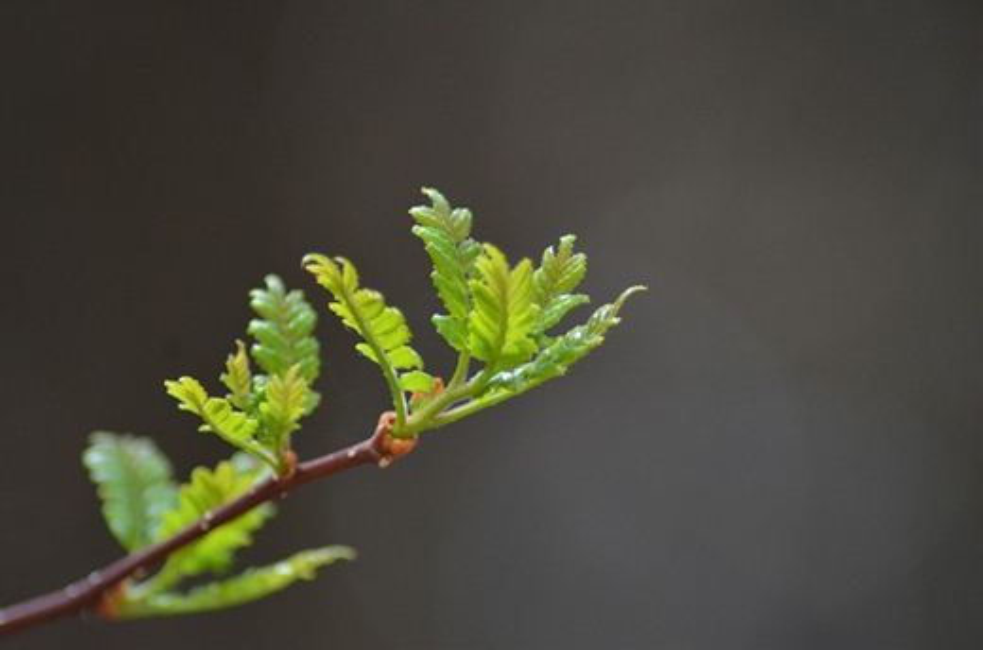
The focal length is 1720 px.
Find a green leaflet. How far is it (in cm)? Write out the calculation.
Pixel: (237, 586)
Opposite edges: (121, 616), (354, 552)
Size in pixels = sqrt((354 - 121)^2 + (616 - 552)^2) = 242 px
Real size ≈ 2.0 cm
Depth = focal length * real size / size in pixels = 1720 * 2.0 / 242 = 14.2 cm
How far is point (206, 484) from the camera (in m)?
0.133
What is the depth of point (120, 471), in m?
0.156
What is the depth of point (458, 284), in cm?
11.5
